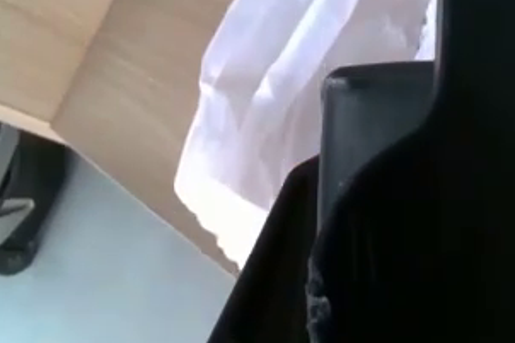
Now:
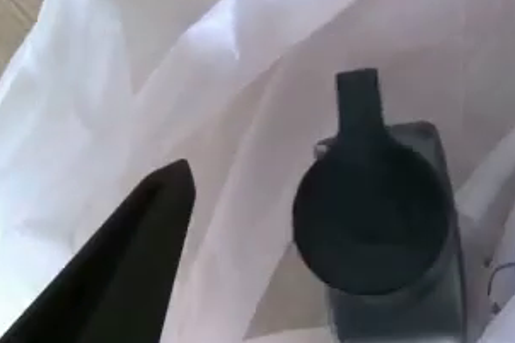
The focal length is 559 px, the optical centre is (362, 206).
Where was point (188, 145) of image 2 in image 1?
[274, 156]
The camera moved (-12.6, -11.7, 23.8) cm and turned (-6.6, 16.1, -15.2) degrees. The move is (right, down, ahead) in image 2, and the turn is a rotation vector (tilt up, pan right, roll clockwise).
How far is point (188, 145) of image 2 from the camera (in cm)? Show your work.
Same point in image 1: (274, 156)
Lens distortion: small
With the camera's turn undone = (274, 156) rotated by (6.6, -16.1, 15.2) degrees = (127, 37)
Parallax in y = 37 - 145 = -108 px
Pixels from centre = 37 - 206 = -169 px
Depth = (focal length · move down - pixels from centre · move ahead) / parallax = (559 · (-11.7) - (-169) · 23.8) / (-108) = (-6540.3 - (-4022.2)) / (-108) = -2518.1 / (-108) = 23.3 cm
